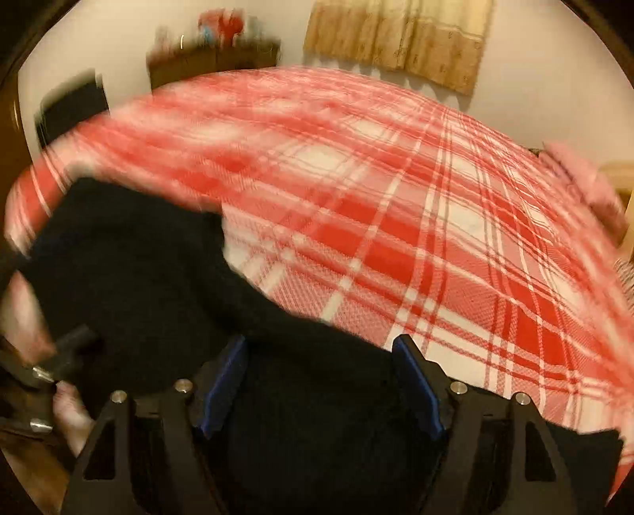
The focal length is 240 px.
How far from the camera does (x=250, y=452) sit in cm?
8.7

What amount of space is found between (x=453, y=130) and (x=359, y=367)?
0.705m

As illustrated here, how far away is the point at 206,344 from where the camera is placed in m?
0.121

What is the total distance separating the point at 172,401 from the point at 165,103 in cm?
67.1

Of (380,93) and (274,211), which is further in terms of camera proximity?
(380,93)

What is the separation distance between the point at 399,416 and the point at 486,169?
477mm

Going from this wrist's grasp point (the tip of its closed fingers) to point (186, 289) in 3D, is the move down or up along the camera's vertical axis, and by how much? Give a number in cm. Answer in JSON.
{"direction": "up", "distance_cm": 2.6}

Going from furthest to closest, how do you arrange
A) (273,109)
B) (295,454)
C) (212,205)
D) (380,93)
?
1. (380,93)
2. (273,109)
3. (212,205)
4. (295,454)

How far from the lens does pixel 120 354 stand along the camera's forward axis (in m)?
0.101

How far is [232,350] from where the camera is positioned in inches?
3.93

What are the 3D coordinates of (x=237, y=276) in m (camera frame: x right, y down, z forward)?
(-0.051, 0.002, 0.148)

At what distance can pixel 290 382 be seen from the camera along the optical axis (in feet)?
0.375

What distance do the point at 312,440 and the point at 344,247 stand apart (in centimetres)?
13.4

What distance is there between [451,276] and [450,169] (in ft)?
0.771

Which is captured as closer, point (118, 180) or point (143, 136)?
point (118, 180)

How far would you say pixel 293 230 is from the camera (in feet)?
0.623

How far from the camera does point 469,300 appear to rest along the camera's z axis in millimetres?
165

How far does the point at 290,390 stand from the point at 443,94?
2231 millimetres

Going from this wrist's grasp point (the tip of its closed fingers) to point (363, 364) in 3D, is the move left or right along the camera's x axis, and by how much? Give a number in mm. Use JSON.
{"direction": "right", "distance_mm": 22}

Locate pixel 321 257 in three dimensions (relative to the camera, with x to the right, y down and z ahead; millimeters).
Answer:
(2, -11, 175)

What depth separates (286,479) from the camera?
3.14 inches

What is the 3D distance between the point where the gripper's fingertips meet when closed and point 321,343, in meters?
0.006

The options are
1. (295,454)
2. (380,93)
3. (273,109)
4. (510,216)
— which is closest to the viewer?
(295,454)

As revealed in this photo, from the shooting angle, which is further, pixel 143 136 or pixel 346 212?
pixel 143 136

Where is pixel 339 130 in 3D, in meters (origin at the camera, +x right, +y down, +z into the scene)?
(0.033, -0.227, 0.342)

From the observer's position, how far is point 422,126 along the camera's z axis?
46.1 cm

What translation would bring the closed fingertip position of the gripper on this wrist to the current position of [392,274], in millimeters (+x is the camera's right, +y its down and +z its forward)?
(53, -35, 43)
